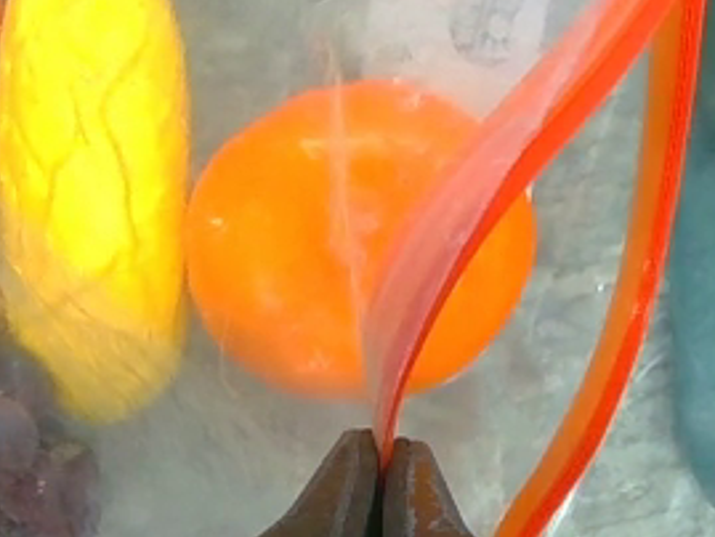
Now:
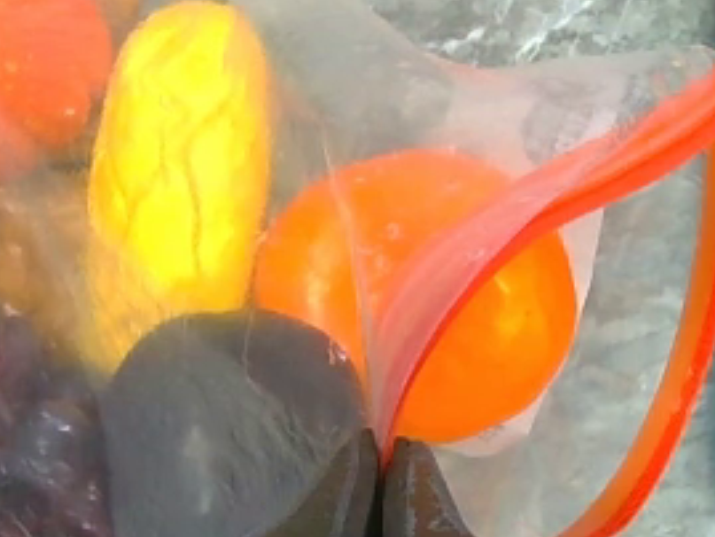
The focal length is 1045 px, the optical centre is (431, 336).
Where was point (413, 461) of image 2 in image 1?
on the gripper
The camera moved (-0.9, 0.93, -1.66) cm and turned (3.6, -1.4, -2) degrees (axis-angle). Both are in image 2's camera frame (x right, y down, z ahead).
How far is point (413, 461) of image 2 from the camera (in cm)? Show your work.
Same point in image 1: it moves with the camera, so can't triangulate
Estimated depth ≈ 13.1 cm
